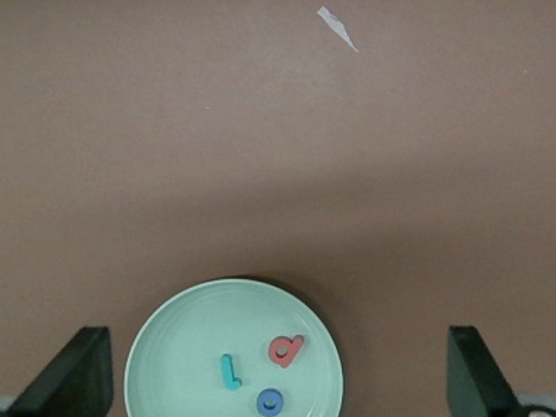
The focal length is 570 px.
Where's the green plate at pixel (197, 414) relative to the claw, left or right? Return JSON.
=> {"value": "left"}
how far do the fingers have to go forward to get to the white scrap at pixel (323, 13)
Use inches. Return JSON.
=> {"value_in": 15.3}
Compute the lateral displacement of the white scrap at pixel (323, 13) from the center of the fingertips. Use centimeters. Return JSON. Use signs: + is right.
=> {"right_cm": 1.6}
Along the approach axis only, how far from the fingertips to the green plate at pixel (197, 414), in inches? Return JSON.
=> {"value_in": 13.6}
